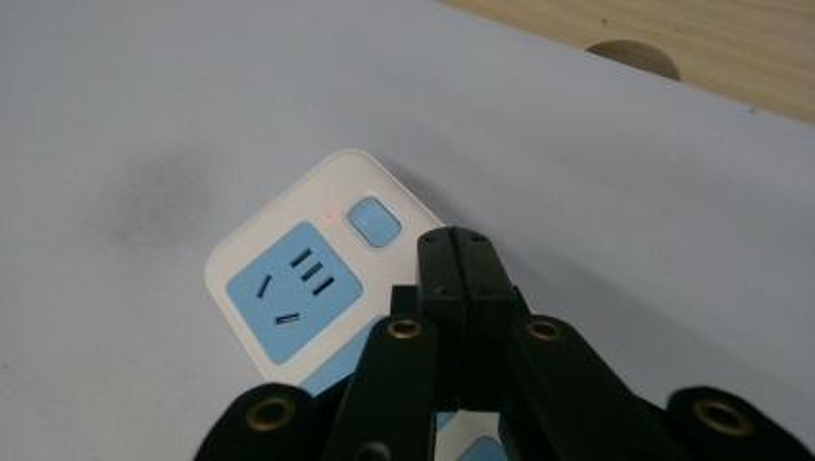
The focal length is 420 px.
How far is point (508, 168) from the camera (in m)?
0.17
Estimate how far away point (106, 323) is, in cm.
16.7
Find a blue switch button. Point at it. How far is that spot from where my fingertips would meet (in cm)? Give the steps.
Where the fingertips would meet: at (439, 254), depth ≈ 11.2 cm
Blue switch button: at (373, 221), depth ≈ 13.4 cm
Forward = object depth - fingertip depth = 13.4 - 11.2 = 2.2 cm
Right of the fingertips ≈ -1.9 cm
Down from the fingertips ≈ -0.9 cm
Distance = √(forward² + right² + down²) = √(2.2² + (-1.9)² + (-0.9)²) = 3.0 cm
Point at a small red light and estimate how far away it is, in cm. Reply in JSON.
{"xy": [329, 214], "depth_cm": 13.7}
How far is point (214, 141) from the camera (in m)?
0.20
